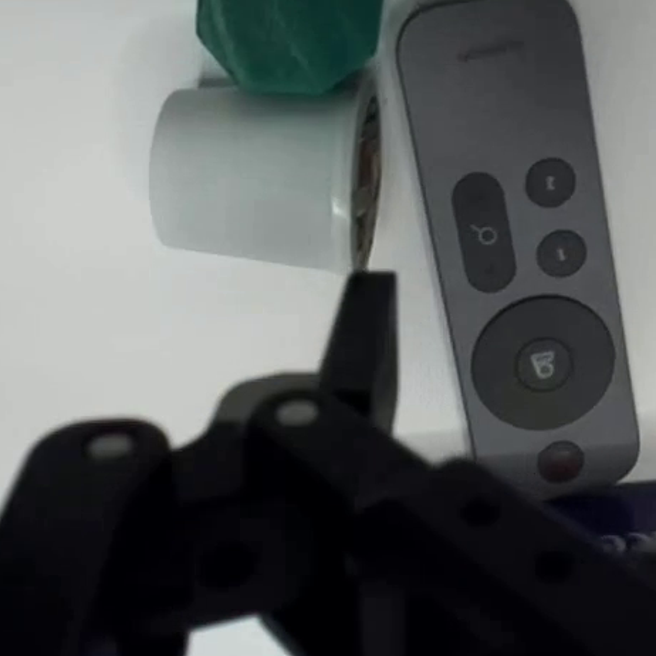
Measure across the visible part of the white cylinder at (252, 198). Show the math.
Actual span ≈ 3.7 cm
Edge pixels: (247, 259), (262, 96)
Span in the image = sqrt((262 - 247)^2 + (259 - 96)^2) = 164 px
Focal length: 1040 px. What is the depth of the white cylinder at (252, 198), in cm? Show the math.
Distance from the camera = focal length * actual span / span in the image = 1040 * 3.7 / 164 = 23.5 cm
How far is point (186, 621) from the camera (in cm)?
11.4
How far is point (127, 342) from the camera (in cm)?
27.5
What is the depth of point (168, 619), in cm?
11.2
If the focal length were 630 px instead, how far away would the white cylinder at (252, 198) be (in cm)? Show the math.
Distance from the camera = focal length * actual span / span in the image = 630 * 3.7 / 164 = 14.2 cm
